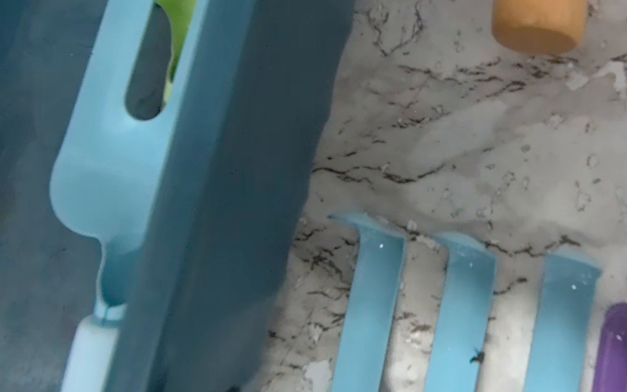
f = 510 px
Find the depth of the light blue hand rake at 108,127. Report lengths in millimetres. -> It's about 152mm away.
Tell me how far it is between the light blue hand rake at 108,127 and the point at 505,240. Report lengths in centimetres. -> roughly 10.7cm
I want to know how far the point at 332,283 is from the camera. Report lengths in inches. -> Around 6.2in.
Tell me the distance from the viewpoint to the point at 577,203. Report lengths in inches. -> 4.9in or so.
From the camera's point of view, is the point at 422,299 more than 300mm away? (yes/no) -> No.
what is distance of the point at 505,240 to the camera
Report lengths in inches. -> I'd estimate 5.2in.
